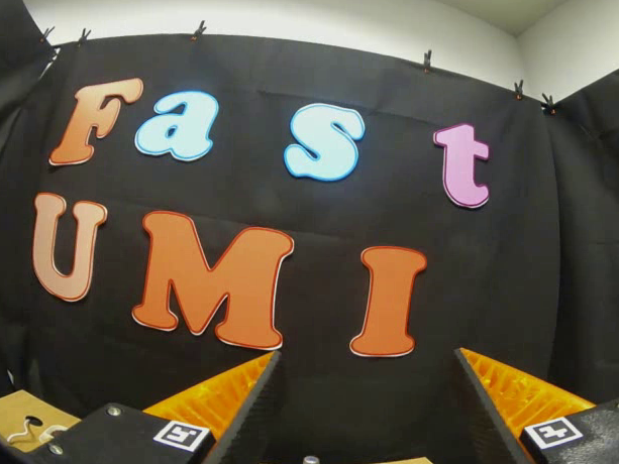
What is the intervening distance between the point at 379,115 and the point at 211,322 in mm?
691

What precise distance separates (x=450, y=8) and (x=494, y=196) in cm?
151.1

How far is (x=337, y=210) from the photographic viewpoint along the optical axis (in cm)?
71.2

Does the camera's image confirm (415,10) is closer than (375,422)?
No

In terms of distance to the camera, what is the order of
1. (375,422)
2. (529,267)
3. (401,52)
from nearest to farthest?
(375,422) → (529,267) → (401,52)

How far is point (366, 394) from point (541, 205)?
74.6cm

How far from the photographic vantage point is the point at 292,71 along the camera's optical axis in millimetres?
807

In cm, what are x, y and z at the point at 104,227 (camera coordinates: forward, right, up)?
(65.2, -47.2, 0.6)

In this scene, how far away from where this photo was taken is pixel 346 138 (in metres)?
0.763

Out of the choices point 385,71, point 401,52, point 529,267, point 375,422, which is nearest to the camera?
point 375,422

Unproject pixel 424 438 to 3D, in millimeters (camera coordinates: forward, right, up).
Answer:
(627, 248, -591)

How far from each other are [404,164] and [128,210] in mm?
658

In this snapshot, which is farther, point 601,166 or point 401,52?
point 401,52

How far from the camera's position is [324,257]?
684 mm

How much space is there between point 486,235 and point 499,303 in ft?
0.654

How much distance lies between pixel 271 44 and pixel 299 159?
463 millimetres

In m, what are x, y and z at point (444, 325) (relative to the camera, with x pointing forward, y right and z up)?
(0.678, 0.297, -0.248)

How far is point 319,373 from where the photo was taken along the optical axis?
63.6 cm

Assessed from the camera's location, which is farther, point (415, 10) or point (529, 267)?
point (415, 10)

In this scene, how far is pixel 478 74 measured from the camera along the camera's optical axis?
1.271m

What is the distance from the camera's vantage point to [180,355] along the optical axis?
2.038 feet

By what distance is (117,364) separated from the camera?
60.3cm

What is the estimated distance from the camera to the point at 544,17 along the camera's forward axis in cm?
111.5
